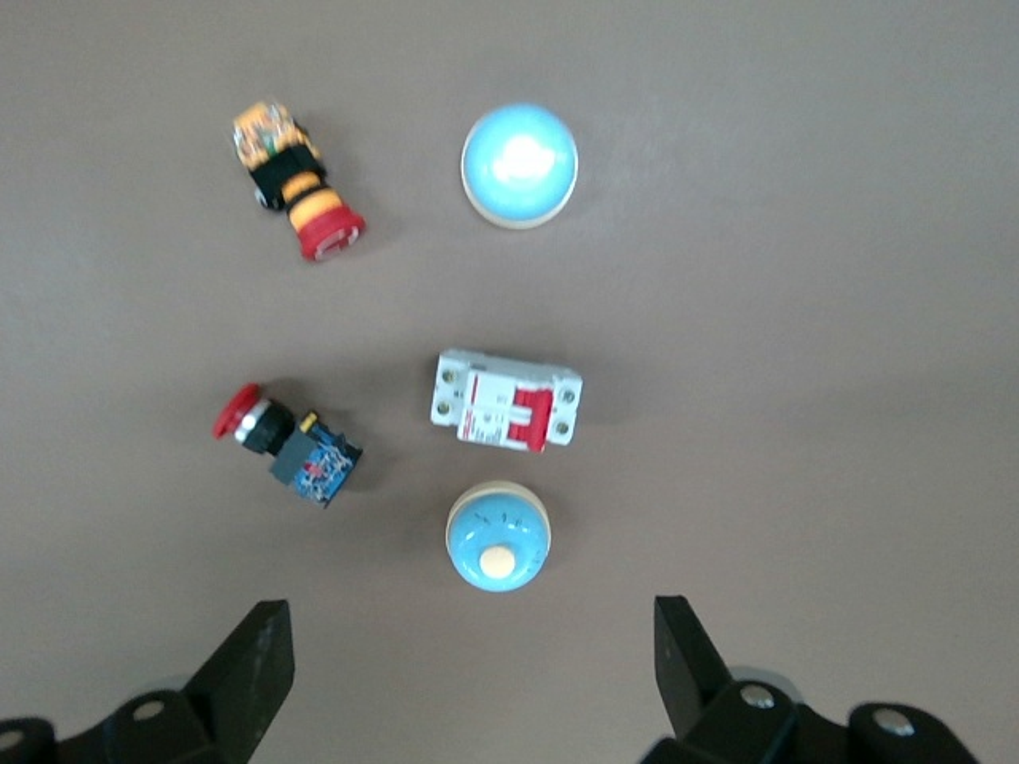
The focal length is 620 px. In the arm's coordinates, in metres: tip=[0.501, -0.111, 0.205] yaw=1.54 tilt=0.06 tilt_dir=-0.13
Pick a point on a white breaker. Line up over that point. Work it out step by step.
White breaker: at (500, 401)
Going straight down, the gripper lands at: (493, 422)
Error right in the image: about 0.005 m
Error up in the image: about 0.026 m
Image right, in the arm's axes = (cos(yaw), sin(yaw)) = (cos(1.54), sin(1.54)) = (0.031, 1.000)
Image up, in the arm's axes = (-sin(yaw), cos(yaw)) = (-1.000, 0.031)
Move = error right * image right + error up * image up = 0.005 * (0.031, 1.000) + 0.026 * (-1.000, 0.031) = (-0.026, 0.006) m
New position = tip + move = (0.501, -0.111) + (-0.026, 0.006) = (0.475, -0.105) m
Length of the move = sqrt((-0.026)^2 + 0.006^2) = 0.027 m
Lined up already (within 0.02 m)? 0.027 >= 0.02, so no
